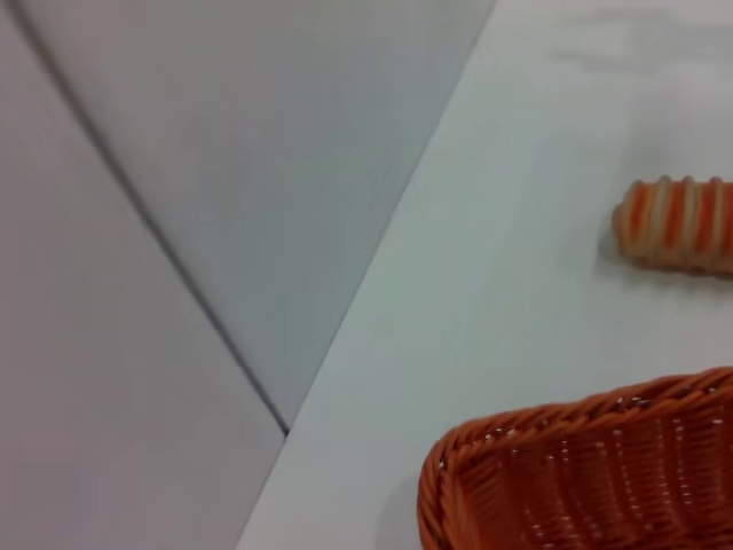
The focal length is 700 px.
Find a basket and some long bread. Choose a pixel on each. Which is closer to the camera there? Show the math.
Basket: at (596, 482), depth ≈ 33.7 cm
Long bread: at (678, 225), depth ≈ 42.3 cm
Comparison: 33.7 < 42.3
Closer to the camera: basket
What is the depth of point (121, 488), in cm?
30.0
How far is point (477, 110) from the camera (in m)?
0.578
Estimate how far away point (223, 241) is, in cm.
33.2
